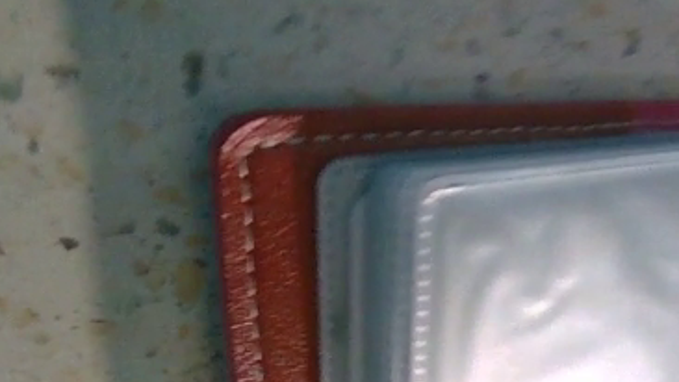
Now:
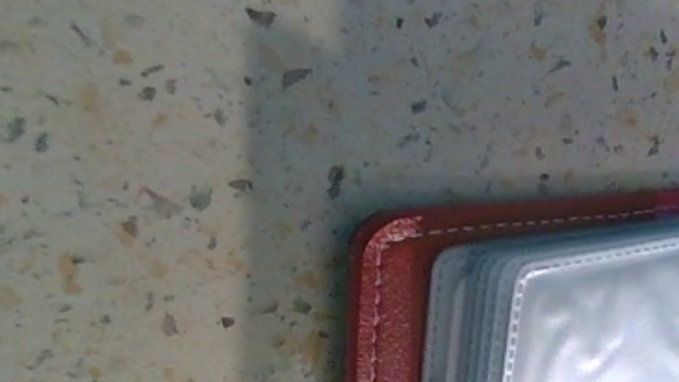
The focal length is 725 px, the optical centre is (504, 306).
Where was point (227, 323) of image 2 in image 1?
[69, 245]
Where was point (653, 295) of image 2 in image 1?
[618, 226]
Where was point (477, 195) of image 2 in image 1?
[391, 98]
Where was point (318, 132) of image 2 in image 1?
[159, 8]
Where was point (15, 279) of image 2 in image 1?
out of view
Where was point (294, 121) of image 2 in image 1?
out of view
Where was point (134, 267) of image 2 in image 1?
out of view
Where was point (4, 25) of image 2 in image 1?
out of view
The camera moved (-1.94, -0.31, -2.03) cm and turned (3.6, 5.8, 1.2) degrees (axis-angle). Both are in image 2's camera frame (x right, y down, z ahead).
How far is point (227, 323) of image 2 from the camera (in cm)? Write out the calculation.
In image 1: (69, 245)
Lens distortion: small
Corrected for the turn = (69, 245) rotated by (-3.6, -5.8, -1.2) degrees = (-37, 299)
Shift in x = -37 − 227 = -264 px
Pixels from centre = -37 − 504 = -541 px
Depth = (focal length × move right − pixels from centre × move ahead) / shift = (725 × (-1.94) − (-541) × (-2.03)) / (-264) = (-1406.5 − 1098.23) / (-264) = -2504.73 / (-264) = 9.5 cm
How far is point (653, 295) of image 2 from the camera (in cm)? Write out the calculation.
In image 1: (618, 226)
Lens distortion: small
Corrected for the turn = (618, 226) rotated by (-3.6, -5.8, -1.2) degrees = (542, 271)
Shift in x = 542 − 653 = -111 px
Pixels from centre = 542 − 504 = 38 px
Depth = (focal length × move right − pixels from centre × move ahead) / shift = (725 × (-1.94) − 38 × (-2.03)) / (-111) = (-1406.5 − (-77.14)) / (-111) = -1329.36 / (-111) = 12.0 cm
